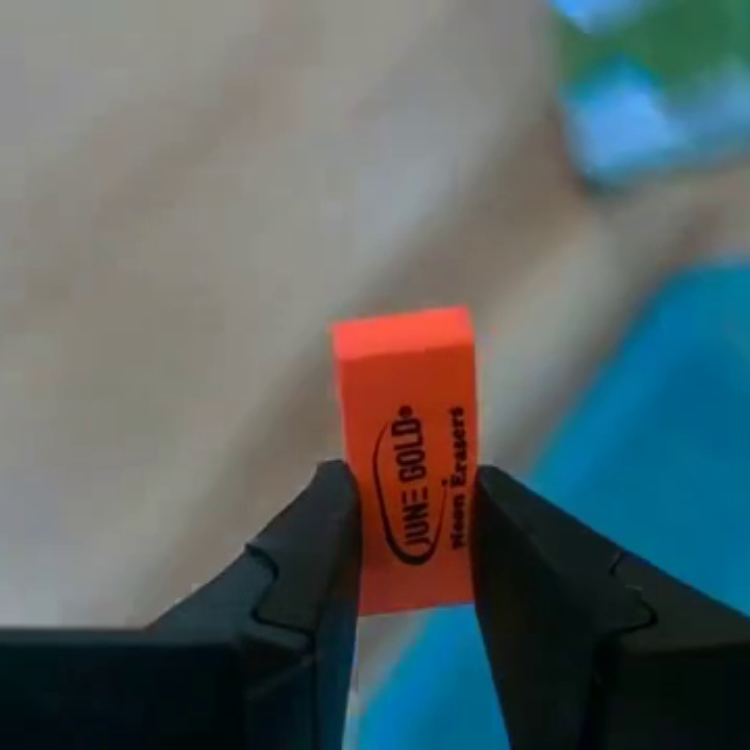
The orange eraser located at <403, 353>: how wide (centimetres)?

Looks like 1.8 cm.

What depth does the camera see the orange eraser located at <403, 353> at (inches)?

I'd estimate 3.6 in.

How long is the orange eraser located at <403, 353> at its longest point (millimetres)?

Looks like 44 mm.

